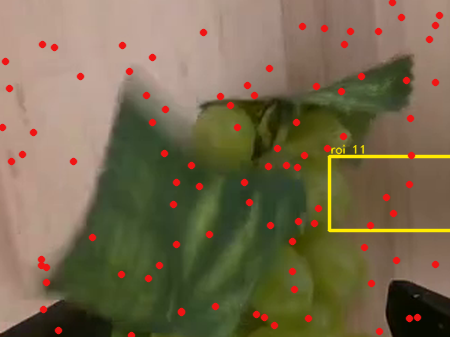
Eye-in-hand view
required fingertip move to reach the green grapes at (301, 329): 0.9 cm to the right; 0.2 cm down; 1.1 cm back
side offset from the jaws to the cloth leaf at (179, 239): 1.7 cm to the left
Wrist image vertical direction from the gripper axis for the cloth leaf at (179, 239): up
